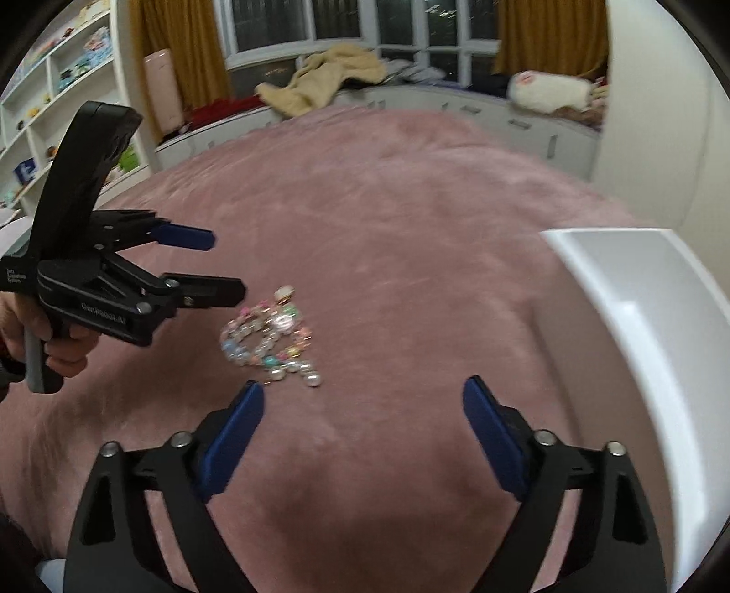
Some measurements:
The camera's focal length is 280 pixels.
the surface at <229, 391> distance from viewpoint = 197mm
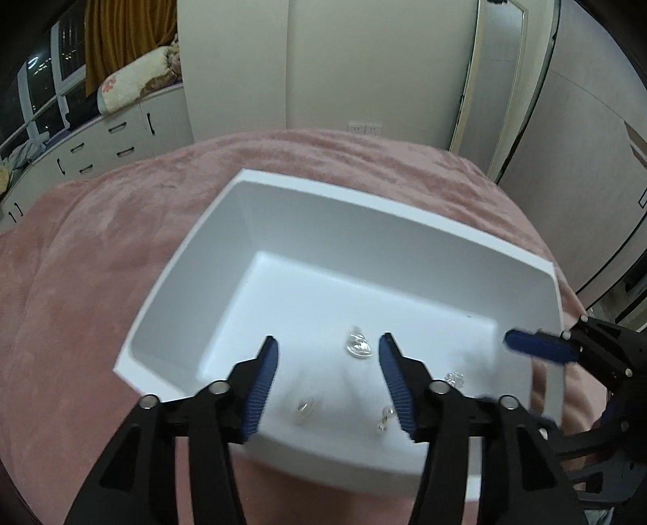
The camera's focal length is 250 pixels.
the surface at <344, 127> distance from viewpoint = 990mm
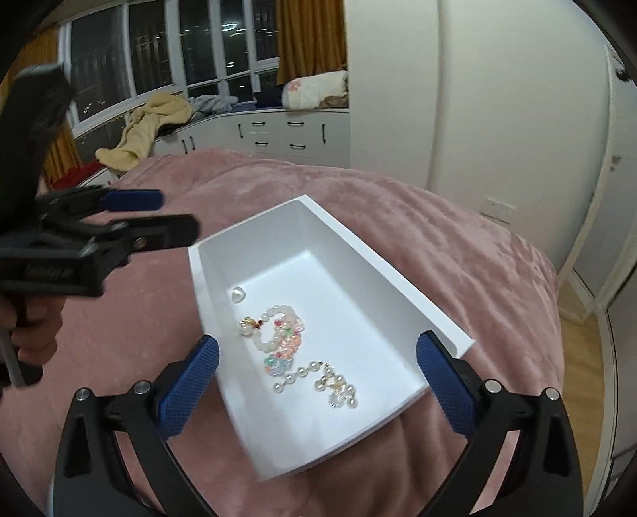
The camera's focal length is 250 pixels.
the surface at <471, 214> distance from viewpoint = 433mm
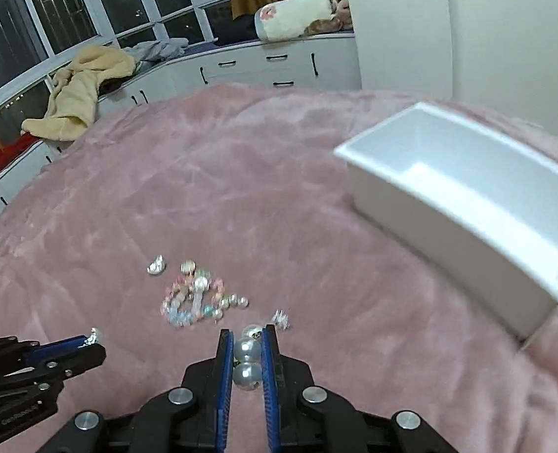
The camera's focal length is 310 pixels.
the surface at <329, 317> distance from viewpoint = 291mm
